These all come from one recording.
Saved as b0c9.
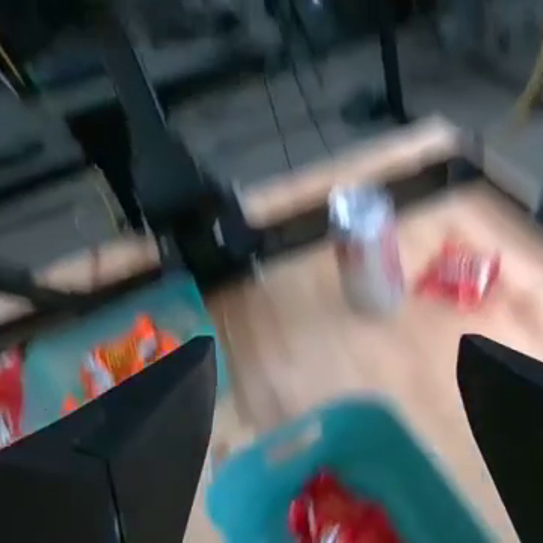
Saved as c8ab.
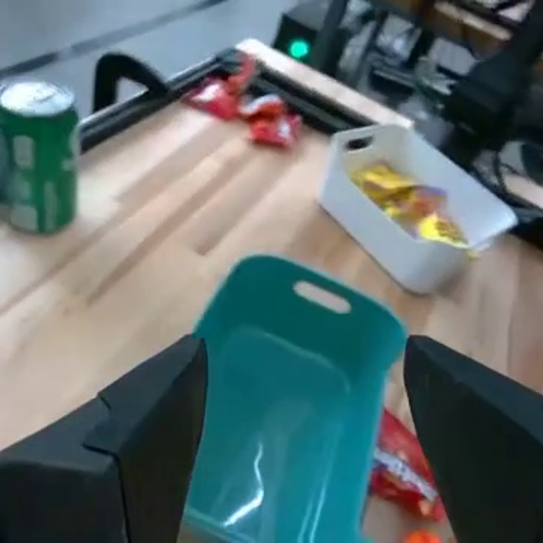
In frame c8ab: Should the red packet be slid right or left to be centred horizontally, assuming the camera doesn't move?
left
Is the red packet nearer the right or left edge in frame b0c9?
right
